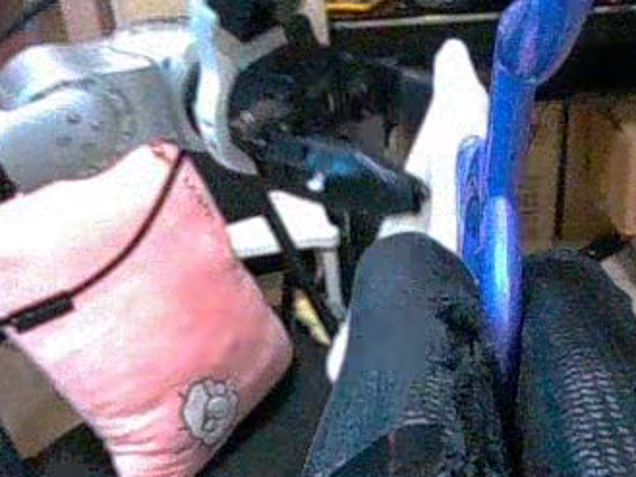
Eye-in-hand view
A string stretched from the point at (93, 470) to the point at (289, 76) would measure 0.701 meters.
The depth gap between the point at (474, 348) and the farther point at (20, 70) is 0.318 meters.
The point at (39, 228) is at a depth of 0.791 meters.
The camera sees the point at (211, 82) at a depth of 0.357 meters.
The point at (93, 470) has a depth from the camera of 0.926 meters.
